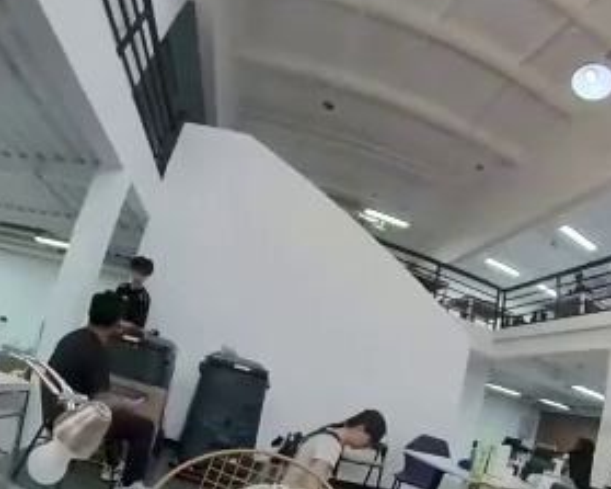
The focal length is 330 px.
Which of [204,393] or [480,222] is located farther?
[480,222]

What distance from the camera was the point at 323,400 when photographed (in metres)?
3.006

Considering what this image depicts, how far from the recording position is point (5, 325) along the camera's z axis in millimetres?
3848

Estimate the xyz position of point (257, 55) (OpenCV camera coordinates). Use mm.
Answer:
(-680, -3131, 5456)

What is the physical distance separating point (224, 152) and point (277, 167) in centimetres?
62.2

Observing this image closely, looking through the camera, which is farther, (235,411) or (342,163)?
(342,163)

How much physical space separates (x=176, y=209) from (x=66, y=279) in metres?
1.499

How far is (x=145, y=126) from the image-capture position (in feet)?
10.934

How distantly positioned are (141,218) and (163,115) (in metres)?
1.217

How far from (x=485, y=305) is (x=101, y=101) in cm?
609.6

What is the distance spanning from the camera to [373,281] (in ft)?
12.008

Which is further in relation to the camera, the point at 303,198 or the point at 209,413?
the point at 303,198

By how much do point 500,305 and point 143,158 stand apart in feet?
19.524

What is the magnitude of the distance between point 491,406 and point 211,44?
7.688 meters

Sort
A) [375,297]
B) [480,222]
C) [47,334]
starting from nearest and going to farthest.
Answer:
[47,334], [375,297], [480,222]

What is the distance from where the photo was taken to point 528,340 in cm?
475.4

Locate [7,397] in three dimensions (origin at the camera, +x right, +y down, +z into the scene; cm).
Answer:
(-178.5, 80.6, 134.3)

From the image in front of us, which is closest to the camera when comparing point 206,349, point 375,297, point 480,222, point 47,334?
point 47,334

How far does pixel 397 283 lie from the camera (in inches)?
147.03

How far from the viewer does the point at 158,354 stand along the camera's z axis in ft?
7.408

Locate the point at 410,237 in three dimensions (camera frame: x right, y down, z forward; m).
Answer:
(2.609, -0.222, 8.522)

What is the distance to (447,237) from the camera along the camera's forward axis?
7684 millimetres

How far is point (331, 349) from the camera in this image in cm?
323.6
